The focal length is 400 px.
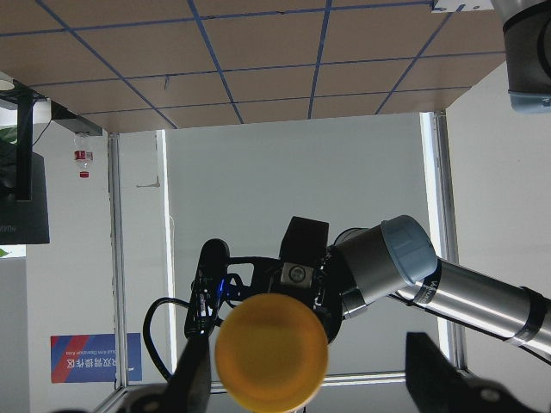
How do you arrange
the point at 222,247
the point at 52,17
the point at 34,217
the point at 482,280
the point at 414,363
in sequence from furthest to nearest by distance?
the point at 34,217
the point at 52,17
the point at 482,280
the point at 222,247
the point at 414,363

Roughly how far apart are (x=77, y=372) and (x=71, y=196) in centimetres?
111.6

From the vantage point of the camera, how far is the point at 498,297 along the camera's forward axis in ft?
1.797

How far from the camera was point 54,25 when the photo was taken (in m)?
0.723

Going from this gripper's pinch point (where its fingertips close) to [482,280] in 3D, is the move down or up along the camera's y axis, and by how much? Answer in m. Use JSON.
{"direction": "down", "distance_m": 0.045}

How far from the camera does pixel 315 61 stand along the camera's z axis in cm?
95.3

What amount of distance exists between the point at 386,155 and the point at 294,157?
1.882ft

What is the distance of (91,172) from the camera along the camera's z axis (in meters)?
2.586

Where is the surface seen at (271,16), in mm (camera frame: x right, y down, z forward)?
(-11, -353, 744)

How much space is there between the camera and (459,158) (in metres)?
2.430

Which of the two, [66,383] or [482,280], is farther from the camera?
[66,383]

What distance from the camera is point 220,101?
3.928 feet

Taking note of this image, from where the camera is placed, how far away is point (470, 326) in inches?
22.36

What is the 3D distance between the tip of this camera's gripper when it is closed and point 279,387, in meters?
0.023

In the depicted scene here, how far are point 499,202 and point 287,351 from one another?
261.6 cm

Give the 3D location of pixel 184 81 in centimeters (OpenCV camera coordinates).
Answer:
(-23.6, -32.0, 102.2)

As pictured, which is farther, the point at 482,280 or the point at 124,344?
the point at 124,344

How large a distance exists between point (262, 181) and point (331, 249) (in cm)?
212.4

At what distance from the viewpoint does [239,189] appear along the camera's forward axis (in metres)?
2.567

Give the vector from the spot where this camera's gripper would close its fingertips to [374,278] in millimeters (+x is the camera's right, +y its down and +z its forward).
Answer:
(91, 19, 265)

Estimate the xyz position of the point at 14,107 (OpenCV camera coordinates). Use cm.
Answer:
(-80.5, -30.2, 121.9)

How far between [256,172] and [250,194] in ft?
0.465

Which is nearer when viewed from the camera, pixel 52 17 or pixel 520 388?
pixel 52 17

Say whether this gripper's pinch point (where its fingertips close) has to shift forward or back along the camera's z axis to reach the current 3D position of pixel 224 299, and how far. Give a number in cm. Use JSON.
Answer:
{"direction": "forward", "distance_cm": 18.2}

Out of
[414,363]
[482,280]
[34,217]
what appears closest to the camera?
[414,363]

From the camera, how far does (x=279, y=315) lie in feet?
0.499

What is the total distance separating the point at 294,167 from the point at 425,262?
213.0 centimetres
